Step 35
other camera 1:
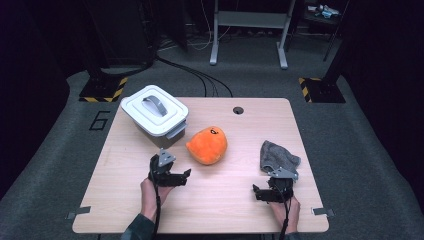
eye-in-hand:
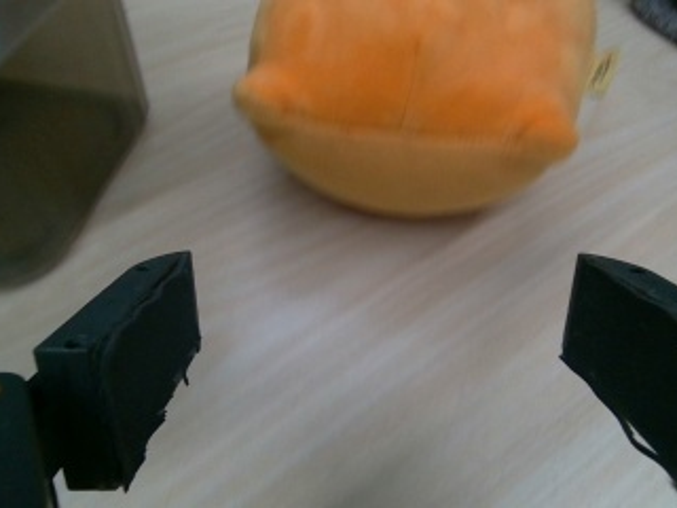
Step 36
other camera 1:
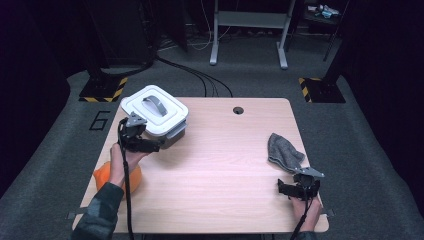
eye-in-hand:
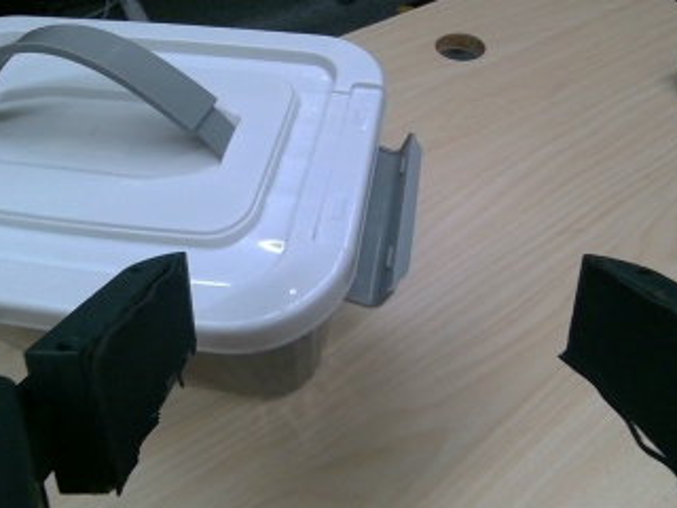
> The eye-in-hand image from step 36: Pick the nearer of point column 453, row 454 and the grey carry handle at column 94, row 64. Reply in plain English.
Closer: the grey carry handle at column 94, row 64
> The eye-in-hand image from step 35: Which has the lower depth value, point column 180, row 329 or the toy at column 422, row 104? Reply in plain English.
Point column 180, row 329, by the look of it.
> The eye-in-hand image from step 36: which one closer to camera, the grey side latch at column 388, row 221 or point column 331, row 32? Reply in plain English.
That's the grey side latch at column 388, row 221.
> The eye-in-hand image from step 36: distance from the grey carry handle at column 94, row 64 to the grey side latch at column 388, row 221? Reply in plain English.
Approximately 13.2 centimeters.
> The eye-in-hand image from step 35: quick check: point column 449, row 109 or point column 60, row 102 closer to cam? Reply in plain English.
The nearer one is point column 449, row 109.
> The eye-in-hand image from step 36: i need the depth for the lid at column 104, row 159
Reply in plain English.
About 19.2 centimeters from the camera.
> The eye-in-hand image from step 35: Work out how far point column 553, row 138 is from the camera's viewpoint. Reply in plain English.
14.4 centimeters.
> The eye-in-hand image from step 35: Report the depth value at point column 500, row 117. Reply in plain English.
It's 14.5 centimeters away.
